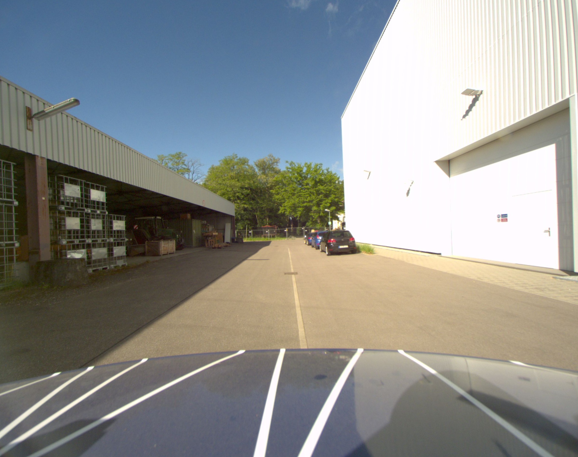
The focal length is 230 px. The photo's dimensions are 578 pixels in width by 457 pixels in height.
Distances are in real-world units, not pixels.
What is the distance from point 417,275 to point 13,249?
43.6 ft

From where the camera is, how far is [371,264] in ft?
33.3

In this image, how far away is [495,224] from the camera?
8.54 m

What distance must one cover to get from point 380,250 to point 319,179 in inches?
1176

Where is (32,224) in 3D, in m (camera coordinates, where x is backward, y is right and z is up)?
(-6.74, -7.72, 0.13)

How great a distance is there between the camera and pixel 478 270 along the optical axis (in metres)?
7.84

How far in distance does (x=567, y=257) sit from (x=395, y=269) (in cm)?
429

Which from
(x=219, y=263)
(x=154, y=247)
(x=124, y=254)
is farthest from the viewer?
(x=154, y=247)

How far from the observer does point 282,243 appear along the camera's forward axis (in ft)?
98.9

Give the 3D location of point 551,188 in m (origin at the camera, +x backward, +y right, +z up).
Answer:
(-6.75, 7.46, 1.13)

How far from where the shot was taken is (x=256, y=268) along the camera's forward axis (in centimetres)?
1054

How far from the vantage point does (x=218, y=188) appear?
45.4 meters

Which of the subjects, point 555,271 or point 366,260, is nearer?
point 555,271

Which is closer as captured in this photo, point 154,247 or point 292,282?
point 292,282

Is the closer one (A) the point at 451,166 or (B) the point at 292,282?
(B) the point at 292,282

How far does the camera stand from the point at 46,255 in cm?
682

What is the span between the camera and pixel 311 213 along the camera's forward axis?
157 feet

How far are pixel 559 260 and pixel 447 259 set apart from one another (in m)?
3.92

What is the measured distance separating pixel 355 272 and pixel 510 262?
5098 mm

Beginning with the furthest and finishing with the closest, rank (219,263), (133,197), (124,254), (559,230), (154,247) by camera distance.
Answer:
(133,197) > (154,247) > (219,263) > (124,254) > (559,230)

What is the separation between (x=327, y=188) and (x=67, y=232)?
37425mm

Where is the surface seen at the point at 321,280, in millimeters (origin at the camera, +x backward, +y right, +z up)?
(-7803, 1112, -1777)

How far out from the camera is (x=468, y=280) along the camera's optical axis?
259 inches
